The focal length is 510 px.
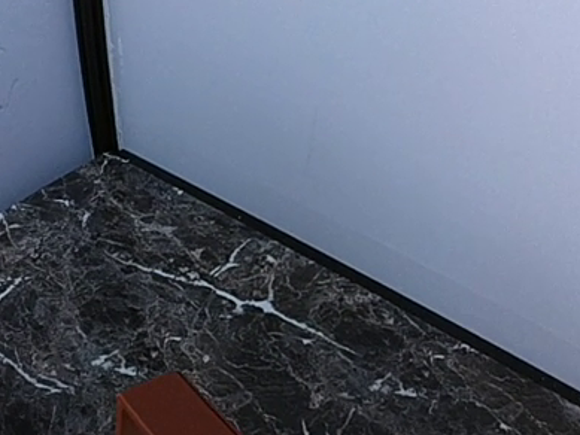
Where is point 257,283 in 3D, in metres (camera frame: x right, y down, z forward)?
(-0.034, 0.068, 0.519)

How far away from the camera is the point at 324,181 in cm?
53.8

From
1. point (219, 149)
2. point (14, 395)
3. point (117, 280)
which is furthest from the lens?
point (219, 149)

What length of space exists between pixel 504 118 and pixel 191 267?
1.120 feet

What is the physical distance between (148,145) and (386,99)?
1.247 feet

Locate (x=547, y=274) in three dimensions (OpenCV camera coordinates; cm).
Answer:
(23.6, 4.9, 42.5)

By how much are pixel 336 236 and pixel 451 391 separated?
0.704ft

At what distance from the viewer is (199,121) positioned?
61.1 cm

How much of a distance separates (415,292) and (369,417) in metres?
0.17

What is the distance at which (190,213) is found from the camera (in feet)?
1.98

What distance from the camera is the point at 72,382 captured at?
15.95 inches

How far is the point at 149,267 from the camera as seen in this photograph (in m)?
0.53

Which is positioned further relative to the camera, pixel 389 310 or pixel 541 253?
pixel 389 310

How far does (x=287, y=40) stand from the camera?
1.582 ft

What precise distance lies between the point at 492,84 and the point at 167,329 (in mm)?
360

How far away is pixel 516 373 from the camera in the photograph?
447 millimetres

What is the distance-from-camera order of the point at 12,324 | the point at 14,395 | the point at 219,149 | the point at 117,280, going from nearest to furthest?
the point at 14,395
the point at 12,324
the point at 117,280
the point at 219,149

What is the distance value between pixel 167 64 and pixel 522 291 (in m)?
0.47

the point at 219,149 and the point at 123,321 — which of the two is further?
the point at 219,149

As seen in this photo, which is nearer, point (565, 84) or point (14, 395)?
point (565, 84)

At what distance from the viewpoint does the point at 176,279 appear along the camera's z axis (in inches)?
20.29

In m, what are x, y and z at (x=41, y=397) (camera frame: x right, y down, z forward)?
(-0.217, 0.153, 0.389)

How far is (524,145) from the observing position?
1.274ft
